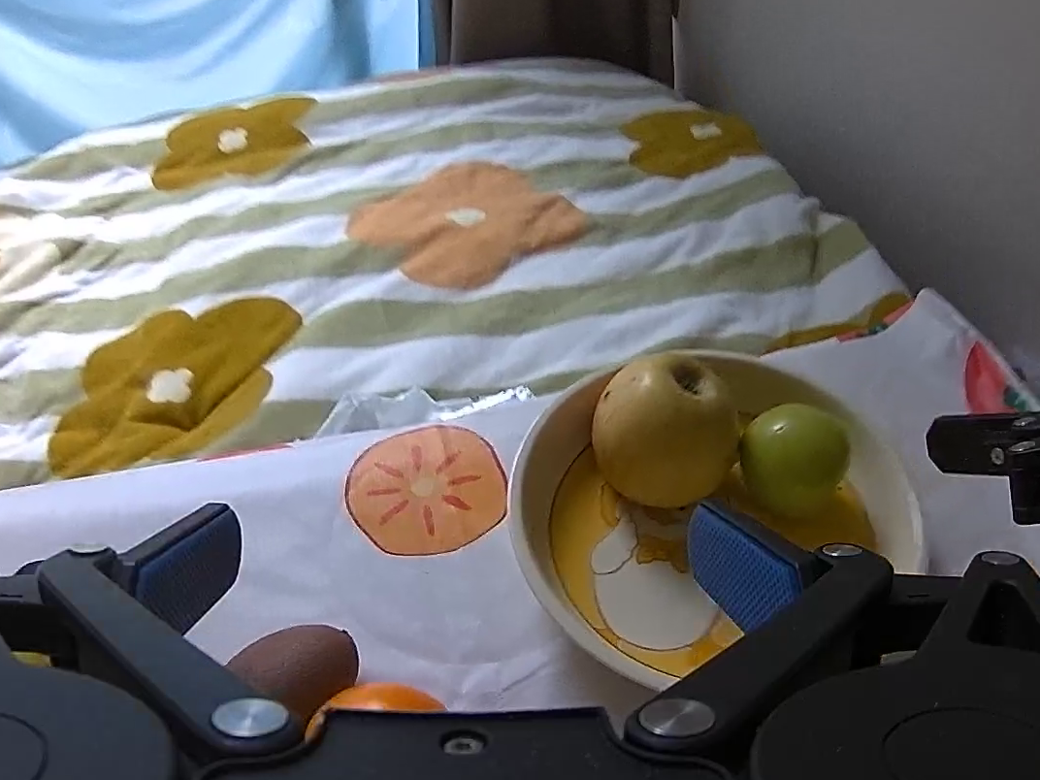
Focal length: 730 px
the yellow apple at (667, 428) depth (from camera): 31.0 cm.
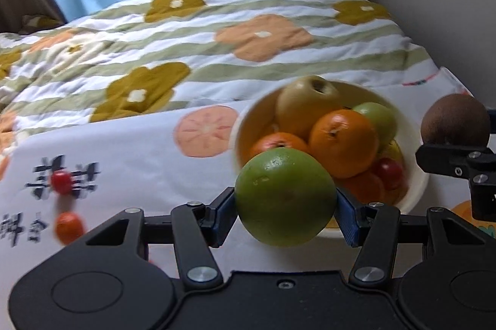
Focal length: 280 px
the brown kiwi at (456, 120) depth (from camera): 15.0 cm.
